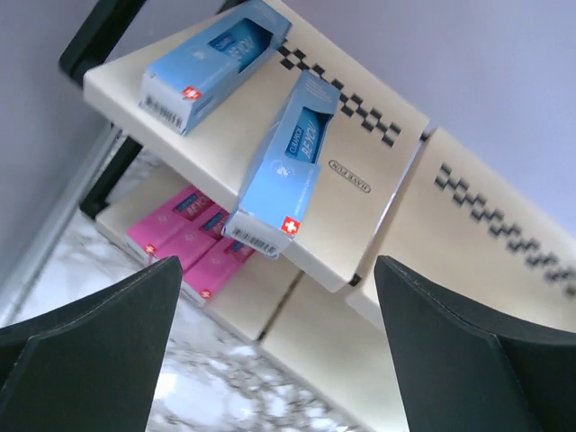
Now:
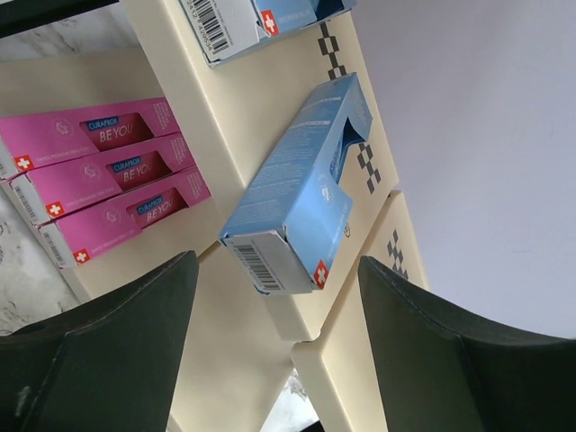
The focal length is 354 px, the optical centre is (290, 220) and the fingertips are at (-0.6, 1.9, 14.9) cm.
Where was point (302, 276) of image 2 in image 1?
[275, 232]
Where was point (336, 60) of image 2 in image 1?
[305, 65]
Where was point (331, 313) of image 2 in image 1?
[367, 256]
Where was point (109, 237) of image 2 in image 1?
[219, 275]
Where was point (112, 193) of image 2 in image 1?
[209, 245]
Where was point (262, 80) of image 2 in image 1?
[232, 121]
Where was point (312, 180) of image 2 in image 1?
[264, 168]
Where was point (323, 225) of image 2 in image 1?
[284, 193]
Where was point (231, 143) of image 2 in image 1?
[217, 173]
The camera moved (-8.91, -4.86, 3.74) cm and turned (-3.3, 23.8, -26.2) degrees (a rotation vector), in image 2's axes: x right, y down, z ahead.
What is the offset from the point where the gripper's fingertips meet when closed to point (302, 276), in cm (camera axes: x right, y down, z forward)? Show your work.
Match in image 1: (275, 232)
Lens distortion: small
With the camera's turn undone = (275, 232) rotated by (3.3, -23.8, 26.2) degrees = (122, 167)
Shift in x = 122 - 302 = -180 px
Pixels from centre = 122 - 290 = -168 px
Depth = (focal length * move right - pixels from centre * move ahead) / shift = (354 * (-8.91) - (-168) * 3.74) / (-180) = (-3154.14 - (-628.32)) / (-180) = -2525.82 / (-180) = 14.0 cm
Right of the camera = (x - centre x) * depth / focal length = (302 - 290) * 14.0 / 354 = 0.5 cm
Down from the camera = (y - centre y) * depth / focal length = (276 - 220) * 14.0 / 354 = 2.2 cm
From the fingertips = (right, down, depth) - fingertips = (0.5, 2.2, 14.0) - (-0.6, 1.9, 14.9) = (1.1, 0.3, -0.9) cm
Would the fingertips close on that exact spot? yes
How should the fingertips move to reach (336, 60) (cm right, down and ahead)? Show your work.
Match in image 1: (305, 65)
Lens distortion: small
With the camera's turn undone = (305, 65) rotated by (3.3, -23.8, 26.2) degrees = (234, 26)
Shift in x = 234 - 336 = -102 px
Pixels from centre = 234 - 290 = -56 px
Depth = (focal length * move right - pixels from centre * move ahead) / shift = (354 * (-8.91) - (-56) * 3.74) / (-102) = (-3154.14 - (-209.44)) / (-102) = -2944.7 / (-102) = 28.9 cm
Right of the camera = (x - centre x) * depth / focal length = (336 - 290) * 28.9 / 354 = 3.8 cm
Down from the camera = (y - centre y) * depth / focal length = (60 - 220) * 28.9 / 354 = -13.1 cm
From the fingertips = (right, down, depth) - fingertips = (3.8, -13.1, 28.9) - (-0.6, 1.9, 14.9) = (4.4, -15.0, 14.0) cm
Would the fingertips close on that exact spot? no
